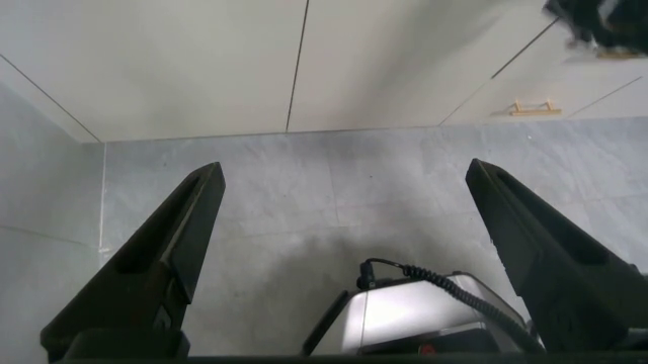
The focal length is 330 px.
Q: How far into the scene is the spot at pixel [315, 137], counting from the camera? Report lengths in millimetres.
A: about 862 mm
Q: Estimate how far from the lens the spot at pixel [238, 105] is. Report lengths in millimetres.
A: about 602 mm
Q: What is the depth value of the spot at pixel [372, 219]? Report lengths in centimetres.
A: about 82.2 cm
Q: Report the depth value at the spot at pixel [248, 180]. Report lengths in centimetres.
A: about 79.3 cm
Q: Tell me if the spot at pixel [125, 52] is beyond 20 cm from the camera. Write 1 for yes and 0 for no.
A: 1
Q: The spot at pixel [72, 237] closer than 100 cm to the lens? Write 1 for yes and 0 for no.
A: 1
